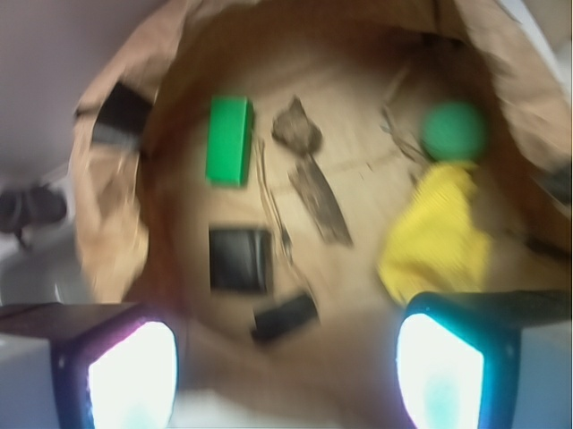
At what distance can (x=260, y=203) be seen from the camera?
0.753 ft

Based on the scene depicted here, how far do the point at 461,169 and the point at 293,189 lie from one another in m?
0.113

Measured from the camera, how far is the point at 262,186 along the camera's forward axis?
0.753ft

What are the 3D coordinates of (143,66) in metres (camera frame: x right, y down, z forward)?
(-0.070, -0.083, 0.155)

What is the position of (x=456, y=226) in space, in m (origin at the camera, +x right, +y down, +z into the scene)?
(0.104, 0.004, 0.163)

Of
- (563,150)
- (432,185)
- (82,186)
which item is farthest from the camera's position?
(432,185)

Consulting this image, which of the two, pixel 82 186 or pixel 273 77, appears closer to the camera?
pixel 82 186

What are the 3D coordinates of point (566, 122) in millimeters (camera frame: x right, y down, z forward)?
(118, -39, 104)

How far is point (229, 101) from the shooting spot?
215 mm

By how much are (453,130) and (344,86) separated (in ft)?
0.277

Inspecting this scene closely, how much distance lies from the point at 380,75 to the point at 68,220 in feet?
1.028

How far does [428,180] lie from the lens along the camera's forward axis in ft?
0.621

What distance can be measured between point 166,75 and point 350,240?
0.161 meters

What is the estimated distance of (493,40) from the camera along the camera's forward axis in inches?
4.25

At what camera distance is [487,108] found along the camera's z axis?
16.6 centimetres

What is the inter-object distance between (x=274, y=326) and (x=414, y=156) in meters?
0.159

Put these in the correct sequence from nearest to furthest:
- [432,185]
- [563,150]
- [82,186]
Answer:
[563,150] → [82,186] → [432,185]

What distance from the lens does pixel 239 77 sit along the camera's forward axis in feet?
0.730

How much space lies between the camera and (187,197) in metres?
0.239

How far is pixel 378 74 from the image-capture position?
21.1 cm

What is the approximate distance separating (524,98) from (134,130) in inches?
7.12

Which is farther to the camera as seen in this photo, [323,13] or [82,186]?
[323,13]
